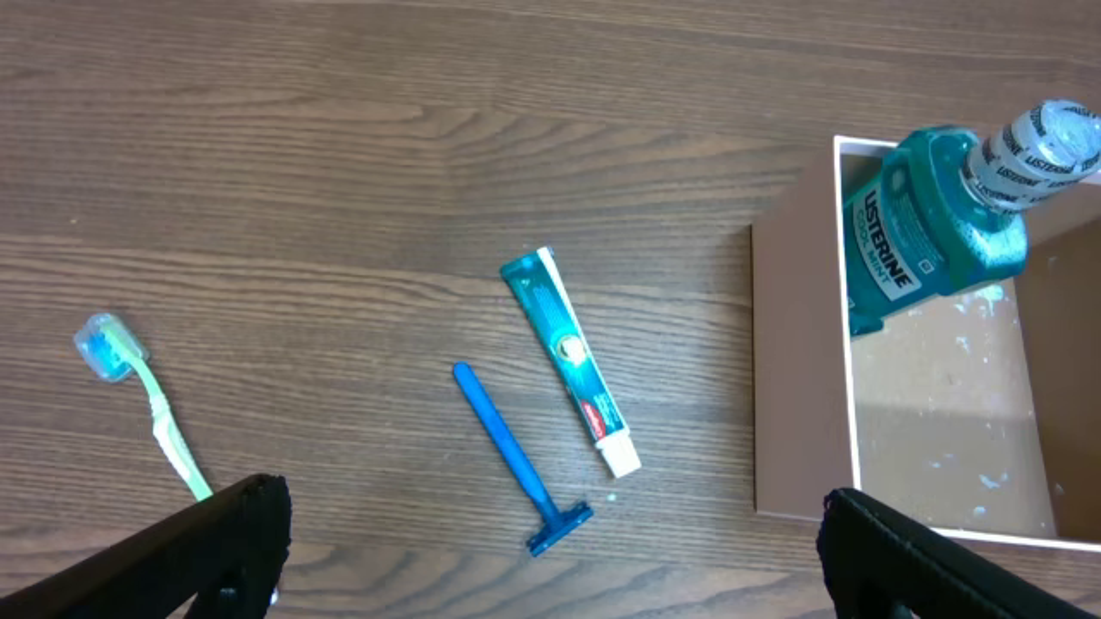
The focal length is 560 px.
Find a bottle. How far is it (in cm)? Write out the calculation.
Location: (934, 217)
Endpoints: (936, 128), (996, 278)
Span in pixels = √((996 − 936)² + (278 − 128)²) = 162 px
Real span ≈ 6.9 cm
Distance = focal length × real span / span in pixels = 560 × 6.9 / 162 = 23.9 cm
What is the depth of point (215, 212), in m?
0.35
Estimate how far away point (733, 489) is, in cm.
32.2
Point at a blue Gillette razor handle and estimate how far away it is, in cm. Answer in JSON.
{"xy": [559, 521], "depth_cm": 30.0}
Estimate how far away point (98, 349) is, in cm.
30.4
